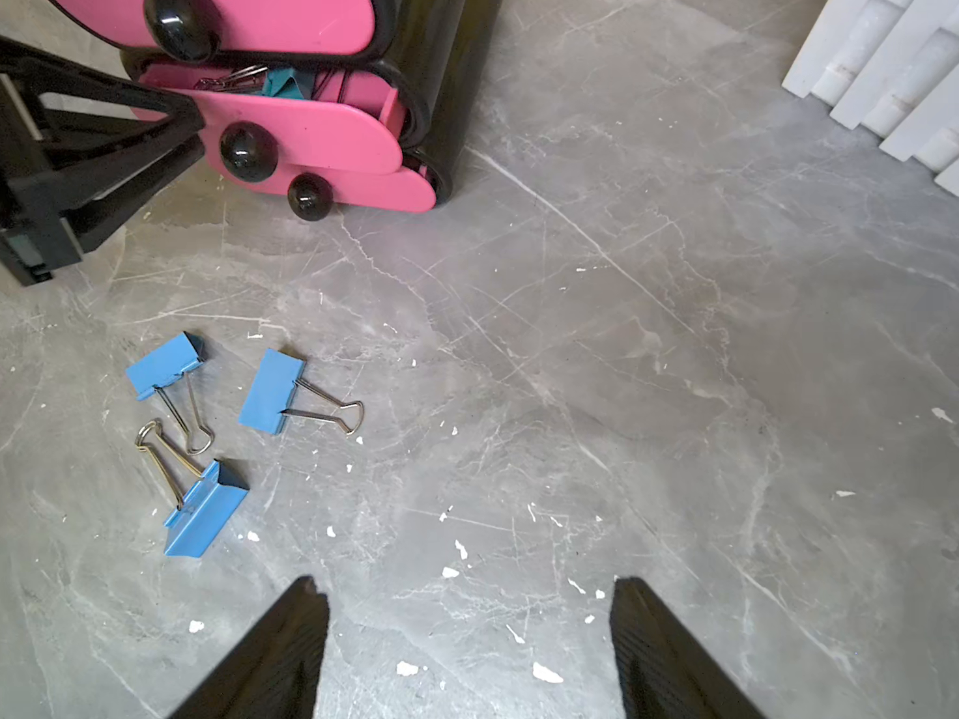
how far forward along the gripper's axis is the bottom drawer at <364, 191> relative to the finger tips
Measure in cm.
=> 26.6 centimetres from the fingertips.
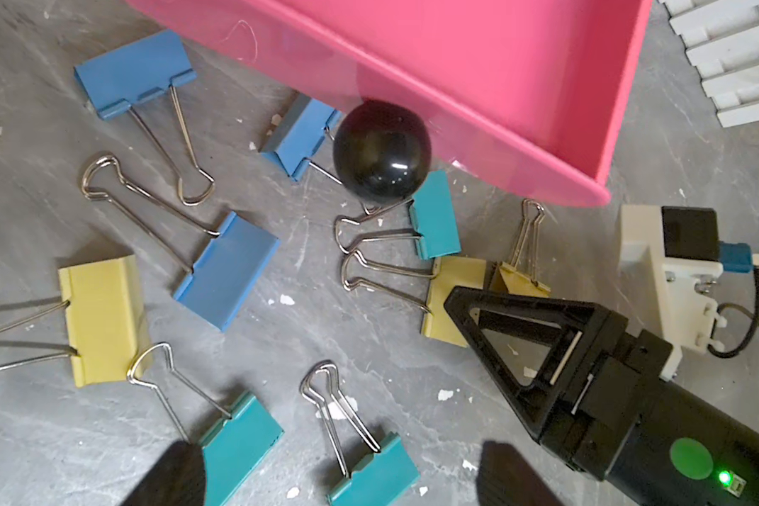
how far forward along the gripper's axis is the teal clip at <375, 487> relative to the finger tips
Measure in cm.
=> 10.4 centimetres from the fingertips.
